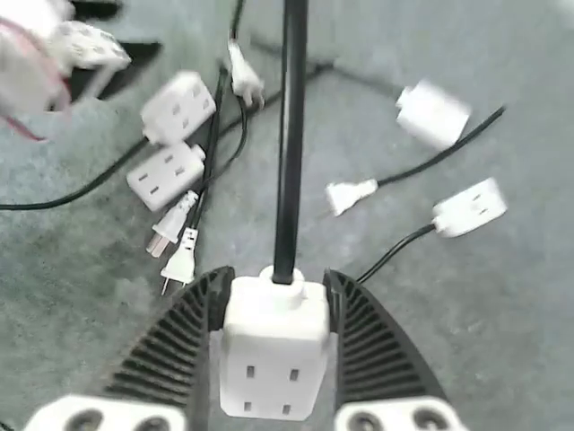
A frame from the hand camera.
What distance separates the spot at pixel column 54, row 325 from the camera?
0.28 meters.
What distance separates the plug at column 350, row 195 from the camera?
0.33 meters.
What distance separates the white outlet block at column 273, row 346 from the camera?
0.11 meters.
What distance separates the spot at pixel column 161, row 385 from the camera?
0.08 meters.
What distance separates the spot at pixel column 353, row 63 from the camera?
0.34 meters.
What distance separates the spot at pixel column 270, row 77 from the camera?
0.33 meters.
